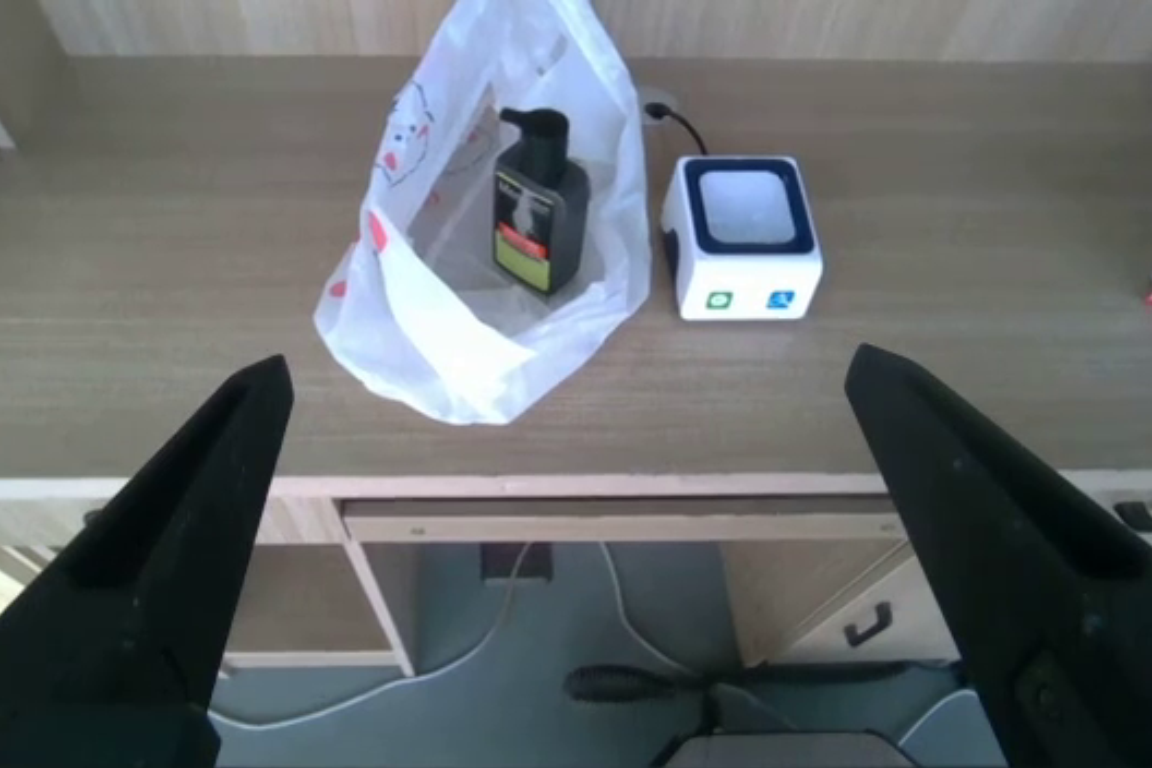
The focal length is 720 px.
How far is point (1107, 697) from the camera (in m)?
0.073
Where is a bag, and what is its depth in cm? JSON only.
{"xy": [452, 341], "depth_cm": 40.1}
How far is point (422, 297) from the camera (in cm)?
40.3
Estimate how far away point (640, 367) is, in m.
0.484
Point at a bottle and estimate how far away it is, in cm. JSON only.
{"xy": [540, 182], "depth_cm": 44.4}
